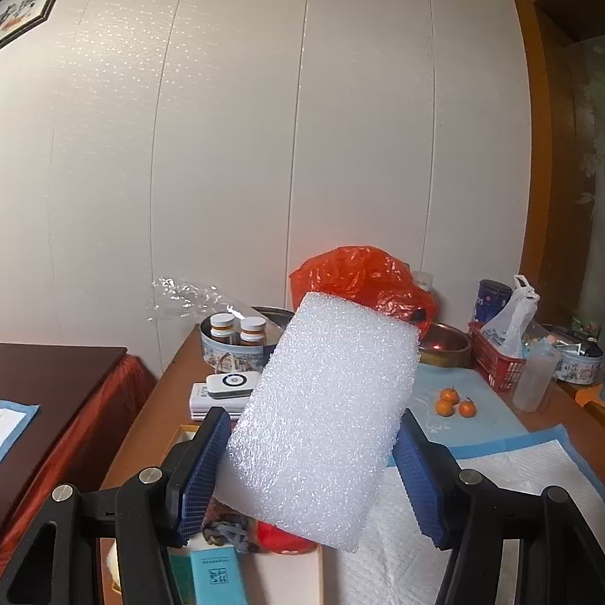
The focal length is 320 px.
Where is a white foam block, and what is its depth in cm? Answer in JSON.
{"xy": [313, 435], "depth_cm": 10.0}
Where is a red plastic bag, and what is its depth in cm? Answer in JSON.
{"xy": [363, 274], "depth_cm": 65.0}
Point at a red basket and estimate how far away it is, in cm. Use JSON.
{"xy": [503, 370], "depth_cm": 61.7}
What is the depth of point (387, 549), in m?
0.309
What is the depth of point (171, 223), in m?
0.786
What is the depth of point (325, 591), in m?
0.258
